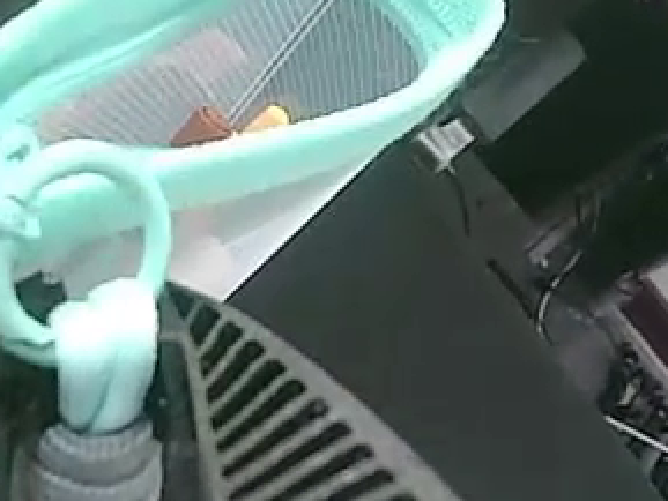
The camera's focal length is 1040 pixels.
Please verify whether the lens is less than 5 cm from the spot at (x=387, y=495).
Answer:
No.
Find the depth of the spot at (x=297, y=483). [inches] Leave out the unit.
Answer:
3.8
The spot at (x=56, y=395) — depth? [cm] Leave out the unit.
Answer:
11.4
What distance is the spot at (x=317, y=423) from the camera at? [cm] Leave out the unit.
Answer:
10.4
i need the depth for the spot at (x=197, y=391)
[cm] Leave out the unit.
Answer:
10.8
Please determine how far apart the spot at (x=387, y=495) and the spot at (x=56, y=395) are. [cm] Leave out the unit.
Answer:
4.0
